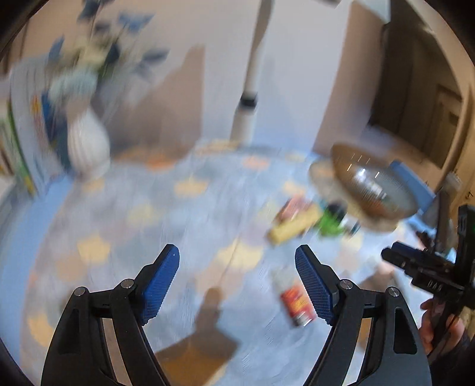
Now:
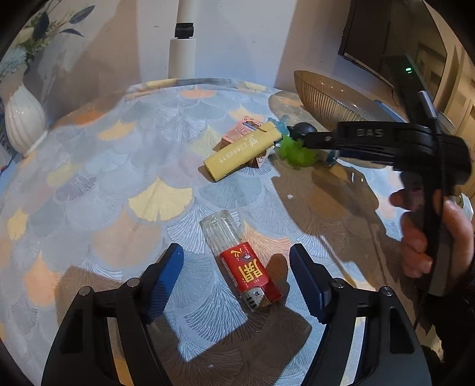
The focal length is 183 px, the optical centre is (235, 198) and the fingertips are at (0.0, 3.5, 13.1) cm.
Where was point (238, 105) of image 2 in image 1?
[287, 178]
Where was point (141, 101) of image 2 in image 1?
[210, 161]
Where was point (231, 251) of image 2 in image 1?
[289, 292]
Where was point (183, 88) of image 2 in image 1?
[243, 155]
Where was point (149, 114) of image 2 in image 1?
[220, 179]
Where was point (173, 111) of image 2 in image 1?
[240, 180]
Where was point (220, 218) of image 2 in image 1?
[282, 271]
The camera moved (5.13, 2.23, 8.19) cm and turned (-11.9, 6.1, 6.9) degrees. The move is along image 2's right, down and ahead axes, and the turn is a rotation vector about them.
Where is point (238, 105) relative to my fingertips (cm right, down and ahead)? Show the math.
Match in image 1: (287, 178)
Lens distortion: too large to triangulate
Estimated depth ≈ 26.0 cm
Right of the camera ≈ 0.5 cm
Down from the camera ≈ -14.5 cm
Offset = (right, down, depth) − fingertips = (0.5, -14.5, 26.0) − (0.0, 3.5, 13.1) = (0.5, -18.0, 12.9) cm
Would closing now pinch that exact spot? no
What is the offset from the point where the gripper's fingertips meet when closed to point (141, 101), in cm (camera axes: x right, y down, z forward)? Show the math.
Match in image 1: (210, 161)
Lens distortion: too large to triangulate
Estimated depth ≈ 22.6 cm
Right of the camera ≈ -14.5 cm
Down from the camera ≈ -15.0 cm
Offset = (right, down, depth) − fingertips = (-14.5, -15.0, 22.6) − (0.0, 3.5, 13.1) = (-14.5, -18.5, 9.5) cm
Would closing now pinch that exact spot? no
